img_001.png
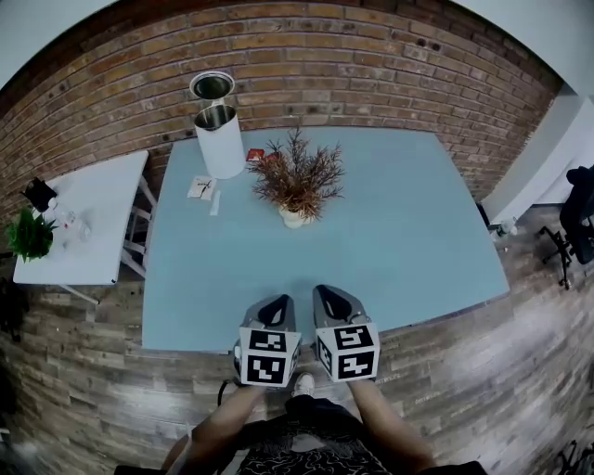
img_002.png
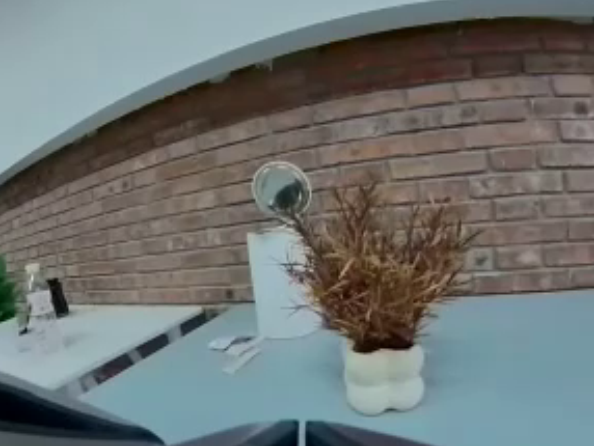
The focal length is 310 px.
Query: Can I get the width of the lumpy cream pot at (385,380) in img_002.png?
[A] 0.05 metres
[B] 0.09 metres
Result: B
